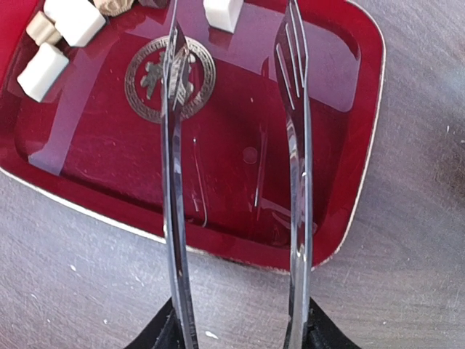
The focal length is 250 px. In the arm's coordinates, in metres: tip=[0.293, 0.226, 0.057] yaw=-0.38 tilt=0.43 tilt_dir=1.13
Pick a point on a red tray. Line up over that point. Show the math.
Red tray: pixel (83, 145)
Spot straight below the gripper: (237, 265)
Offset right in the picture ~ -0.095 m
Offset up in the picture ~ 0.073 m
Picture right, in the arm's axes = (cos(yaw), sin(yaw)) = (cos(-0.38), sin(-0.38)) = (0.929, -0.371)
Picture up, in the arm's axes = (-sin(yaw), cos(yaw)) = (0.371, 0.929)
Move = offset right * picture right + offset up * picture up = -0.095 * (0.929, -0.371) + 0.073 * (0.371, 0.929) = (-0.061, 0.103) m
New position = tip + move = (0.293, 0.226) + (-0.061, 0.103) = (0.232, 0.329) m
Length of the move = sqrt((-0.061)**2 + 0.103**2) = 0.120 m
Lined up before moving (within 0.02 m)? 0.120 >= 0.02, so no
